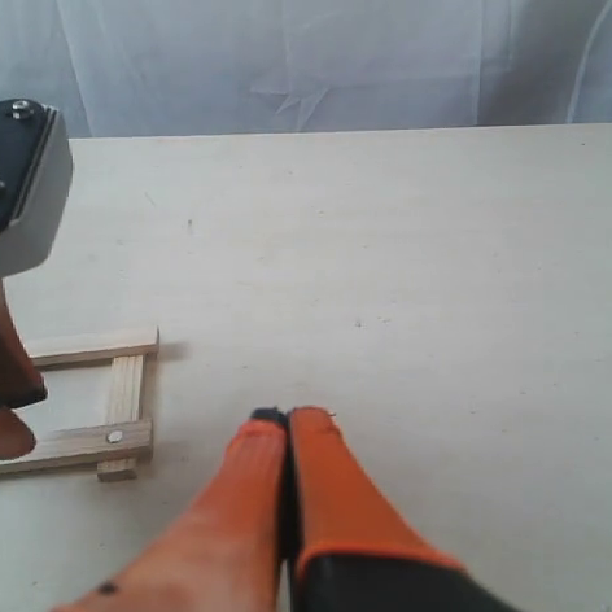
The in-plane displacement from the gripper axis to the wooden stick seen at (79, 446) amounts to 10.5 centimeters left and 11.8 centimeters down.
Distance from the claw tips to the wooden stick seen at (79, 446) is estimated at 23.7 centimeters.
